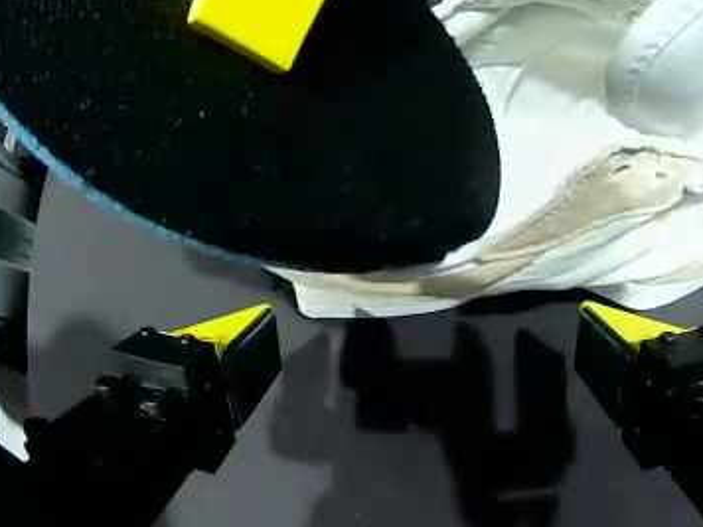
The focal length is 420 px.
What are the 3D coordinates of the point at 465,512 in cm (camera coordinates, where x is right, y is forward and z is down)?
(4.4, 16.6, 12.0)

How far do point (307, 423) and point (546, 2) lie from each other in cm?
19.9

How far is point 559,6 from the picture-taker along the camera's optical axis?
0.320 feet

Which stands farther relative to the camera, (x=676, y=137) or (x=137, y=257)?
(x=137, y=257)

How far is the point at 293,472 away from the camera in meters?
0.189

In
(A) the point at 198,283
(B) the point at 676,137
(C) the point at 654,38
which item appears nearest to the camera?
(C) the point at 654,38

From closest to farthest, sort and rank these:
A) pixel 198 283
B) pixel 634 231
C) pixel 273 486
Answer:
pixel 634 231 < pixel 273 486 < pixel 198 283

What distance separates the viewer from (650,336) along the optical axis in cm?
7.8

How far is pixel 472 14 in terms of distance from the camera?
0.107 m

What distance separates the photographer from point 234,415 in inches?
3.77

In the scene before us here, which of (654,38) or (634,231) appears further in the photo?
(634,231)

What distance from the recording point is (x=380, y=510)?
6.93 inches

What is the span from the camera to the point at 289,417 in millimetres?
195

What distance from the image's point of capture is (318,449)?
189 mm

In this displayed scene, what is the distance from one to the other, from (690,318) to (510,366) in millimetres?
92

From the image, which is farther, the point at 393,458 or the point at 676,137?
the point at 393,458

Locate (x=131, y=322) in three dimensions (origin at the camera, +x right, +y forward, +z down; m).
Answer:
(-0.133, 0.228, 0.042)

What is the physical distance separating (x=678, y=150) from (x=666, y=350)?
0.052 metres

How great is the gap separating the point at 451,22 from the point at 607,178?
69 millimetres

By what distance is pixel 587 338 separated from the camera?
106 millimetres

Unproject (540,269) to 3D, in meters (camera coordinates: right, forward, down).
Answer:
(0.054, 0.113, 0.003)

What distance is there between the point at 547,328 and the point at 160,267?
8.13 inches

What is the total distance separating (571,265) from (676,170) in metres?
0.043
